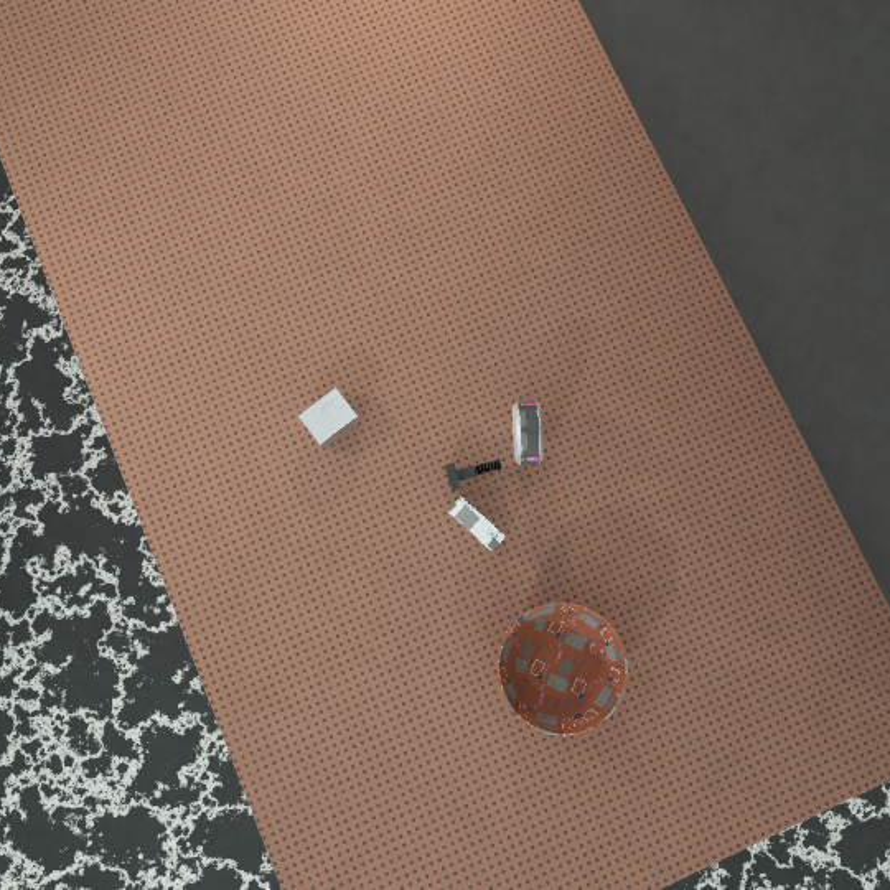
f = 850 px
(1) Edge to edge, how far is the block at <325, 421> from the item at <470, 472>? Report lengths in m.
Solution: 0.137 m
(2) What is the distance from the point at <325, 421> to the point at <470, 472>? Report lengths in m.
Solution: 0.212 m
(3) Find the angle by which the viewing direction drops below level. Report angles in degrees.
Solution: 81°
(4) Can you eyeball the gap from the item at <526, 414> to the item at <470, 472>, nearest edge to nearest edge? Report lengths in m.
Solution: 0.021 m
